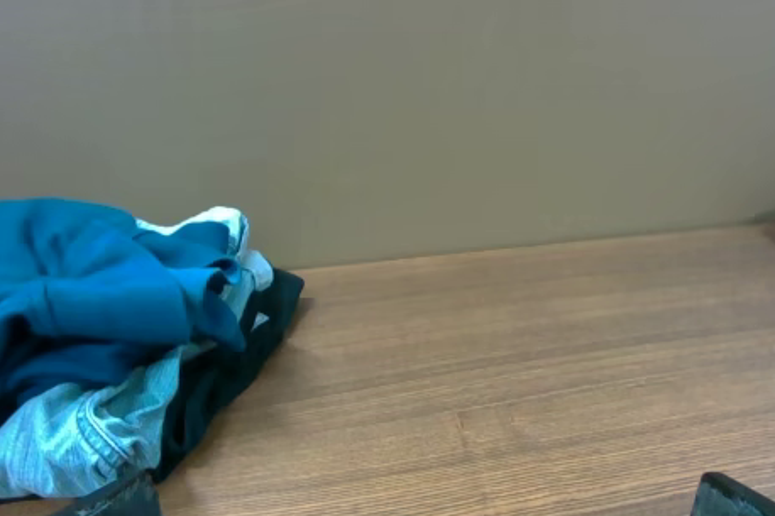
Side of the gripper the blue garment at column 54, row 295 is on (as seen in the image): left
The correct sideways move for the gripper to avoid the black garment at column 217, row 374 is to the right.
Along the image's vertical axis, the blue garment at column 54, row 295 is displaced from the black garment at column 217, row 374 in this direction: up.
